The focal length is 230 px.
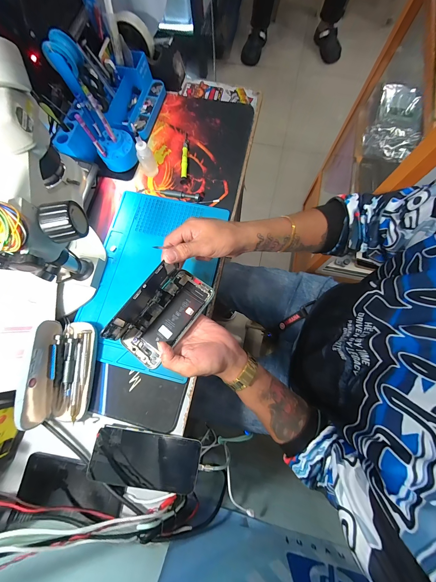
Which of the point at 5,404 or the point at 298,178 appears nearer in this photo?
the point at 5,404

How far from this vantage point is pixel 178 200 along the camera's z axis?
48.5 cm

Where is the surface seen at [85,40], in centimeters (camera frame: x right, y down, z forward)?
(-24.6, -46.3, 43.4)

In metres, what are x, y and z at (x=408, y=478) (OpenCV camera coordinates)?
(0.161, 0.158, 0.198)

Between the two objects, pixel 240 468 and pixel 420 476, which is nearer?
pixel 420 476

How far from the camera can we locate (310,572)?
0.367m

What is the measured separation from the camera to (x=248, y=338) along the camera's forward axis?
43.41 inches

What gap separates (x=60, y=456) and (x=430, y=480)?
1.606 ft

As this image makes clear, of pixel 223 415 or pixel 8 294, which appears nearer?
pixel 8 294

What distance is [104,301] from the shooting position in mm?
448

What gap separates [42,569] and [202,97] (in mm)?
858

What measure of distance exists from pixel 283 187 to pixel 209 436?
140.0 cm

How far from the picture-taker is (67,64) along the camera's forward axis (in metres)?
0.405

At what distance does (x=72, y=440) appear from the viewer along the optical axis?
1.258 feet

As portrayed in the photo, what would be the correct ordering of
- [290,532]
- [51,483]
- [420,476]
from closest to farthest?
[420,476] → [51,483] → [290,532]

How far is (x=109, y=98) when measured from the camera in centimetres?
48.0

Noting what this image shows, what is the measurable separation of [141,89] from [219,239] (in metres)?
0.459

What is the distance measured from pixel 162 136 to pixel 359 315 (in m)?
0.543

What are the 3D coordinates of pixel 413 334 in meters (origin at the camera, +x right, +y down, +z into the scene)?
(0.207, 0.046, 0.248)

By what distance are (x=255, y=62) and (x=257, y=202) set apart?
3.083ft

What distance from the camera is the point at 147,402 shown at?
403mm

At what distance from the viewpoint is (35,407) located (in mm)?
368

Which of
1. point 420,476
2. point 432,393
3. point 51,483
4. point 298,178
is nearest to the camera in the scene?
point 420,476
